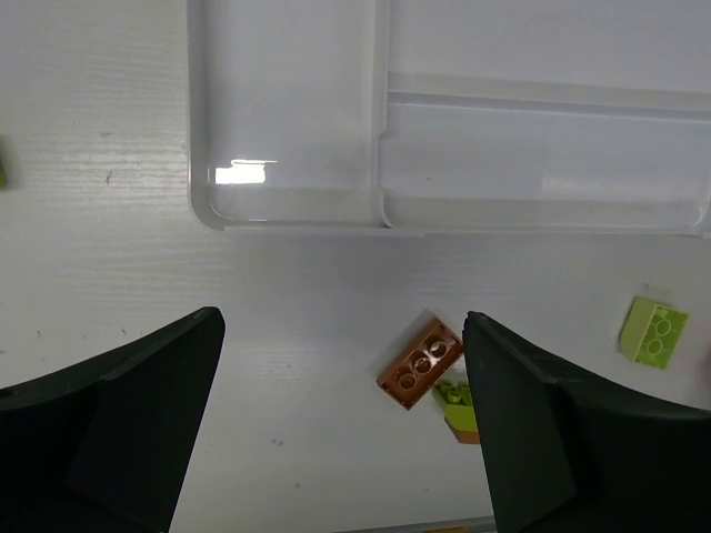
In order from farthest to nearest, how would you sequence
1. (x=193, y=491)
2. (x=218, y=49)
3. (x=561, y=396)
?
(x=193, y=491), (x=218, y=49), (x=561, y=396)

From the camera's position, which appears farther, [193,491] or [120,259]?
[193,491]

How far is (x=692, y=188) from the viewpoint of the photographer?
0.322 metres

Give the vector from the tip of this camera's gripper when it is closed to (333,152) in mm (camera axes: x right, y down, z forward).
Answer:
(-8, -92, 131)

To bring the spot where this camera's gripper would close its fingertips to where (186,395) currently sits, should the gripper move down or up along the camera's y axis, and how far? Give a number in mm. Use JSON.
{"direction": "down", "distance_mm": 18}

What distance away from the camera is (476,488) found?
0.352m

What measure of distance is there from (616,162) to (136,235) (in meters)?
0.331

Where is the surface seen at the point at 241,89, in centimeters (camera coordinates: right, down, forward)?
(-6.9, -11.0, 26.4)

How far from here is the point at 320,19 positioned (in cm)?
26.3

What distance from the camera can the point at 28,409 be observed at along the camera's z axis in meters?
0.064

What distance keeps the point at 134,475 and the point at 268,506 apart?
0.271m

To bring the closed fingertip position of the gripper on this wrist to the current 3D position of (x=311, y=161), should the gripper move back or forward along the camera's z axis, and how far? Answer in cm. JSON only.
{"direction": "forward", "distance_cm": 13.0}

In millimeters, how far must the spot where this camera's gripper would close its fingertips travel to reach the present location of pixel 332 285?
150

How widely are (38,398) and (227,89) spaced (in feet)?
0.765

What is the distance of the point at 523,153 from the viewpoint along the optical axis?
29.8 cm

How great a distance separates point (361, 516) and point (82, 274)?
0.885 feet

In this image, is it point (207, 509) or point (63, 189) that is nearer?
point (63, 189)

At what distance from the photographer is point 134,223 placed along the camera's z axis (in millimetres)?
272

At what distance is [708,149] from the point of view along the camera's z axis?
31.8cm

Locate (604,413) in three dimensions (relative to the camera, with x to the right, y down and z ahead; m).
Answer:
(0.036, 0.021, 0.063)

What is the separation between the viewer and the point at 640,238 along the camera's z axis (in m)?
0.327

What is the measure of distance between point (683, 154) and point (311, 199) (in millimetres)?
273

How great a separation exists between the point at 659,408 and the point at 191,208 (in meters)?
0.239

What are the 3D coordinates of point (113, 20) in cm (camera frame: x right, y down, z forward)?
(-13.9, -14.4, 24.8)

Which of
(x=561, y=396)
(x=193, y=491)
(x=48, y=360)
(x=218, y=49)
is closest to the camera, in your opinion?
(x=561, y=396)

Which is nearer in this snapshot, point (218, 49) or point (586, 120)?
point (218, 49)

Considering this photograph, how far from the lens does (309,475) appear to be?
32.7 centimetres
